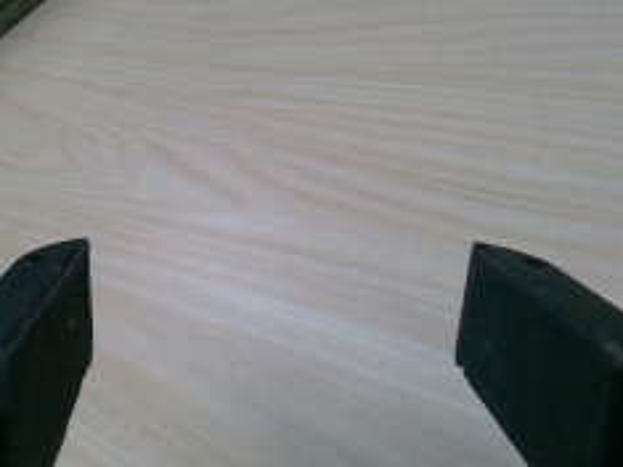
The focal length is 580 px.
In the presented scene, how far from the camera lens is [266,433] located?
0.539 feet

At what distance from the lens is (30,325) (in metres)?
0.067

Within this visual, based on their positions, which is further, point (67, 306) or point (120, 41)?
point (120, 41)

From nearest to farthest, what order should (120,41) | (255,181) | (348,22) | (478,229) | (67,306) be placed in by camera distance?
1. (67,306)
2. (478,229)
3. (255,181)
4. (348,22)
5. (120,41)

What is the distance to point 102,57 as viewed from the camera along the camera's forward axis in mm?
316

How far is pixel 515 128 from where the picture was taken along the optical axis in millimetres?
223

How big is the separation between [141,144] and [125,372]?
0.381 feet

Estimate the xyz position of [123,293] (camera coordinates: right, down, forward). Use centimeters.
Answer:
(-6.9, 2.2, 20.5)

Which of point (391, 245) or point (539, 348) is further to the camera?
point (391, 245)

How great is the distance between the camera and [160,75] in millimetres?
292

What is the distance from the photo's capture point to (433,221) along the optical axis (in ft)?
0.663

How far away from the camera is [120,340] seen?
0.192 meters

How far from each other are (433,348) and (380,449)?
1.31 inches

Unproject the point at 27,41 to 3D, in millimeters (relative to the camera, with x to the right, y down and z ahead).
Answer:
(-183, -125, 350)

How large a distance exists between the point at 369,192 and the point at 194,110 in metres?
0.101

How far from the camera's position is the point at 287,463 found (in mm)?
158

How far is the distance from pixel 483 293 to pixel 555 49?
18.3 cm

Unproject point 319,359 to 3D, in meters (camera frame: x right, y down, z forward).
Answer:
(0.002, 0.038, 0.177)

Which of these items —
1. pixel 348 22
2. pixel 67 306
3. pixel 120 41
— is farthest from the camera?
pixel 120 41

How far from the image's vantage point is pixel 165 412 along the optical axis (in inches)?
6.81

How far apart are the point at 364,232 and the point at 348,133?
0.169 feet

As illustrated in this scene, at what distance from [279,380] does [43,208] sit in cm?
14.1

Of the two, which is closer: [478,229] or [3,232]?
[478,229]
